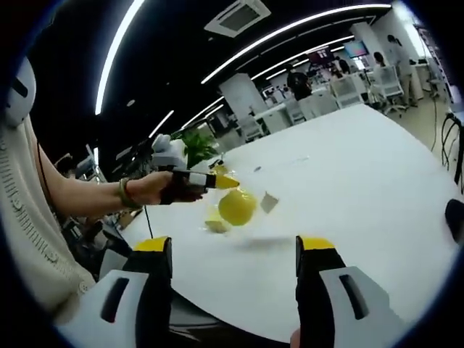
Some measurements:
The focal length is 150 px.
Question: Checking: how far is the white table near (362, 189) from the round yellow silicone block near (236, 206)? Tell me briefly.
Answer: Just about 30.6 cm.

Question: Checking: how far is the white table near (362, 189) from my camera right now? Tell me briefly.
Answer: Close to 26.7 cm.

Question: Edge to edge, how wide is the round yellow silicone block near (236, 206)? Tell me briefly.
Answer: Maybe 7.3 cm.

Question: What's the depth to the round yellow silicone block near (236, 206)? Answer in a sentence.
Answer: I'd say 30.7 cm.

